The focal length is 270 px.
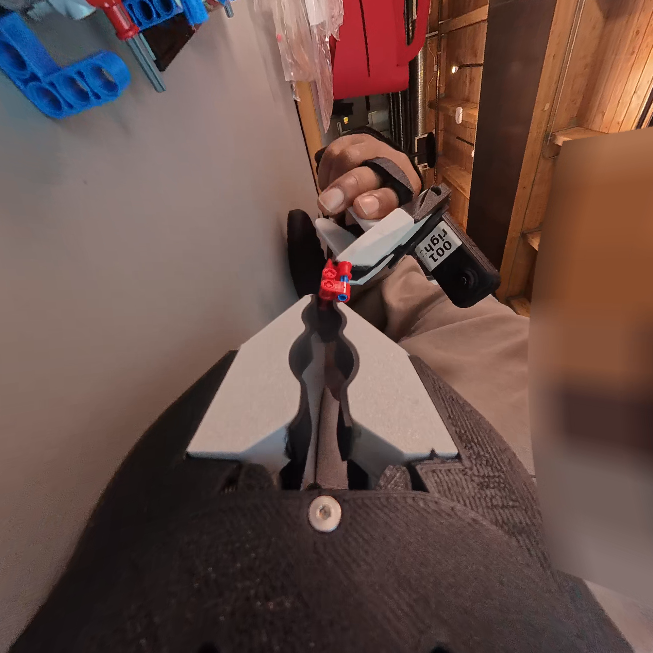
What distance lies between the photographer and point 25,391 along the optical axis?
5.7 cm

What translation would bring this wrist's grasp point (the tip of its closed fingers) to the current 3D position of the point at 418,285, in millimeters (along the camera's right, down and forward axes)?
(146, -51, 283)

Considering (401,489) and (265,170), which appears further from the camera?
(265,170)

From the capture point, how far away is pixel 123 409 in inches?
3.07

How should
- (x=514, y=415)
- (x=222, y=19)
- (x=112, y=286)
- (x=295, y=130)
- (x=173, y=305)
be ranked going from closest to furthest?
(x=112, y=286), (x=173, y=305), (x=222, y=19), (x=514, y=415), (x=295, y=130)

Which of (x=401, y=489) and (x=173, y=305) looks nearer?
(x=401, y=489)

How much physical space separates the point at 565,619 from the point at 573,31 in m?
4.516

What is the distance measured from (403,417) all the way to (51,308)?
90 millimetres

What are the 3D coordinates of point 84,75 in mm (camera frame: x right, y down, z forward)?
(-57, -59, 64)

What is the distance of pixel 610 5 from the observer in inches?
100.13

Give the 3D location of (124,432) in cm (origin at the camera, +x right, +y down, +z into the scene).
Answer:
(-5.7, 3.0, 7.7)

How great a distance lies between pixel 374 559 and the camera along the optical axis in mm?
45

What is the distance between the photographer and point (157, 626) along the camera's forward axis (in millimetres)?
38

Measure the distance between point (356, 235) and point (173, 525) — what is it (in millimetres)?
211

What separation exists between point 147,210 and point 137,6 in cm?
7.2

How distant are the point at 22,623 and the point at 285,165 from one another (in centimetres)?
39.4

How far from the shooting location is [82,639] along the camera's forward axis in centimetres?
3.7

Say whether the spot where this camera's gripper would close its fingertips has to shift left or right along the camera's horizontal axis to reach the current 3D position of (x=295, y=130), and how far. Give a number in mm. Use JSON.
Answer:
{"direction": "left", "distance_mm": 52}

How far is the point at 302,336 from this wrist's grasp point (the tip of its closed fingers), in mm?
54

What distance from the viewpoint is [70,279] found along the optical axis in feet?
0.230

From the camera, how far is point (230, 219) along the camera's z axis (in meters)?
0.166

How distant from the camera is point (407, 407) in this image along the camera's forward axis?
76mm

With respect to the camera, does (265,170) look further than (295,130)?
No

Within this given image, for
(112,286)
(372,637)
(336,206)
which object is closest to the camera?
(372,637)

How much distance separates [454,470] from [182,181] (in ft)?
0.492

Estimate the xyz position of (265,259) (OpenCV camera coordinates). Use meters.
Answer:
(-0.048, -0.052, 0.215)

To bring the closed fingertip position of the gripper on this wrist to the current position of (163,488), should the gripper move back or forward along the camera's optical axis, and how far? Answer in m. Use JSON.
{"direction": "back", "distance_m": 0.095}
